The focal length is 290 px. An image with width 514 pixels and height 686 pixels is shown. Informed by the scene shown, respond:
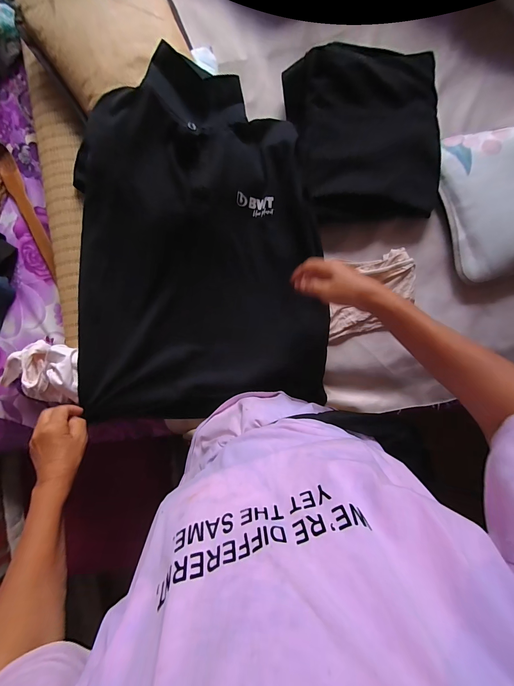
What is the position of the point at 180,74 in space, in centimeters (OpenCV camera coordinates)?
(-11.7, -41.1, 43.7)

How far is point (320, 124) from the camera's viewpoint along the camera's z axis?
0.489 m

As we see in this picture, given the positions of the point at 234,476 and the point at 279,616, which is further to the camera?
the point at 234,476

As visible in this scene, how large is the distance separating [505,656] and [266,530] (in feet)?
0.415

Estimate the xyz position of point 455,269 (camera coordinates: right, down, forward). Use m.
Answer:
(0.349, -0.128, 0.500)

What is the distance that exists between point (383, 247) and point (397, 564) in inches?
19.56

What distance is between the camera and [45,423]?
41.3 cm

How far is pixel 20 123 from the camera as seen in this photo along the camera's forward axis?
573mm

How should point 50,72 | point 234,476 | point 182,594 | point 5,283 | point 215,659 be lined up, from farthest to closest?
point 5,283 > point 50,72 > point 234,476 > point 182,594 > point 215,659

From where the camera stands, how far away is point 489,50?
19.97 inches

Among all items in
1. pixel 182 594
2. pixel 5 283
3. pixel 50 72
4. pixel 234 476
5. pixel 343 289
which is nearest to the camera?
pixel 182 594

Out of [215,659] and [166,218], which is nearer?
[215,659]

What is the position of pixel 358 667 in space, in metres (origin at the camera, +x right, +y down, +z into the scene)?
(0.045, 0.143, 0.126)

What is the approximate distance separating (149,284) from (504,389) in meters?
0.492

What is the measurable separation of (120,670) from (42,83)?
2.573ft

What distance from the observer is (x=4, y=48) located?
0.536 meters

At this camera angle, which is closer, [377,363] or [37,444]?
[37,444]

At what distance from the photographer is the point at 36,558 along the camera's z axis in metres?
0.326

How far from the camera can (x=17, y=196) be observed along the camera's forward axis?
569mm

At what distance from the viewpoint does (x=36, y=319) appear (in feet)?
1.866

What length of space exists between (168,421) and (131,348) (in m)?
0.161

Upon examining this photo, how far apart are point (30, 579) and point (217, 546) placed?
0.270 m

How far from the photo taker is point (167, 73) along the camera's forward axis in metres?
0.439
